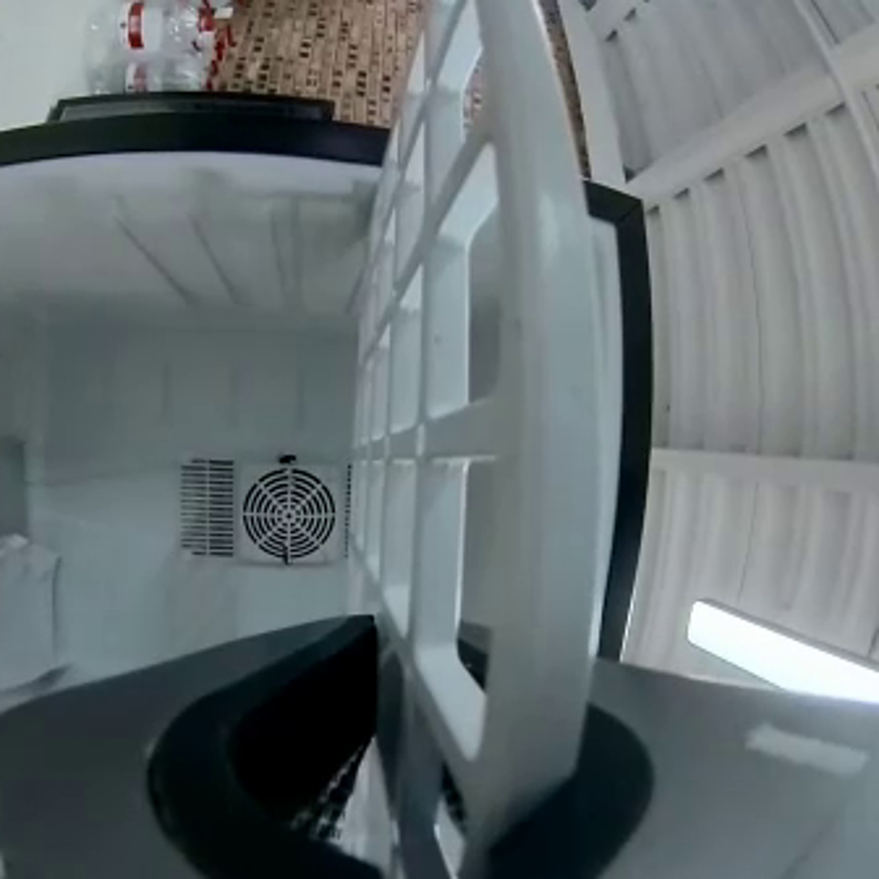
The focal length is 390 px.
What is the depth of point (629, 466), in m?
0.204
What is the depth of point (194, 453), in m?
0.308
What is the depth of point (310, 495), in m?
0.325
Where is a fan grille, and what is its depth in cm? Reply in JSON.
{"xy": [289, 511], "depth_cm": 32.3}
